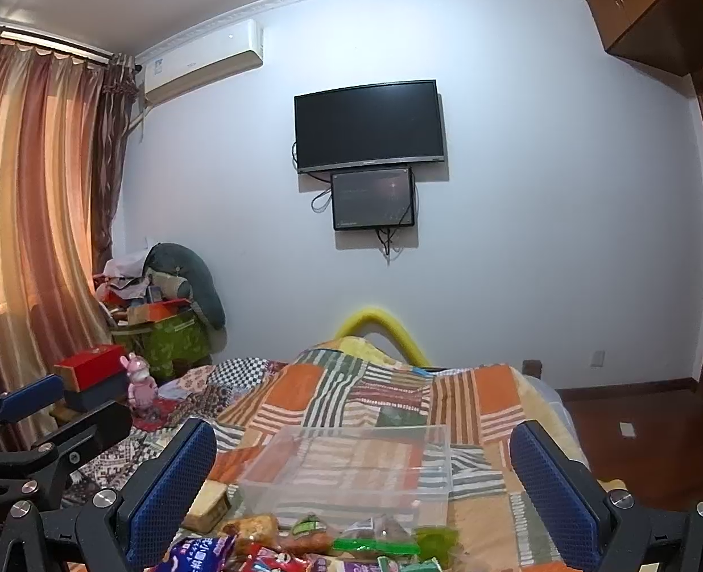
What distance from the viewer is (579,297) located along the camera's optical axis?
60.67 inches

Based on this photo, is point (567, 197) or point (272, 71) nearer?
point (567, 197)

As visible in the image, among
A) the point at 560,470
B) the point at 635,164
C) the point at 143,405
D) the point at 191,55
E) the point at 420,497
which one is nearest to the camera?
the point at 560,470

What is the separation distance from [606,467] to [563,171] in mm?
1397

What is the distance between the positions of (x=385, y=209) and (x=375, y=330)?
0.603m

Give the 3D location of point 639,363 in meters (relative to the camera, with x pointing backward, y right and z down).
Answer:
(-1.493, 1.667, 0.389)

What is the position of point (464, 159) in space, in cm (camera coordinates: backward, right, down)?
(-157.9, 54.2, -62.7)

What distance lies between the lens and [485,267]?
64.26 inches

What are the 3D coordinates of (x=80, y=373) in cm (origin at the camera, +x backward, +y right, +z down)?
(-90.9, -92.9, 26.3)

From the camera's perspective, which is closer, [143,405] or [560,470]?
[560,470]

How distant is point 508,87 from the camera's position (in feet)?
4.821

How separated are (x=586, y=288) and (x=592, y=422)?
686mm

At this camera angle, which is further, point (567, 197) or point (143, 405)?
point (567, 197)

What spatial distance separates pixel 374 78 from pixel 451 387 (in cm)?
155.4

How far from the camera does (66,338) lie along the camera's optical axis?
1.424 metres

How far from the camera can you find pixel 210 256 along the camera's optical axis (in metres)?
1.933

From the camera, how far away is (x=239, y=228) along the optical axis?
1.873 m

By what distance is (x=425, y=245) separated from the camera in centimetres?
168.1

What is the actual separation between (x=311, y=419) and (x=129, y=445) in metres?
0.539

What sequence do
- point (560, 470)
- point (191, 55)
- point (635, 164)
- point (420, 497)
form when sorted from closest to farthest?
point (560, 470) → point (420, 497) → point (635, 164) → point (191, 55)

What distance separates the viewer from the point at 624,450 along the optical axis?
1.090m

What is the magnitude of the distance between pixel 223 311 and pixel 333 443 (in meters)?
1.573

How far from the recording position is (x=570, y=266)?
60.31 inches
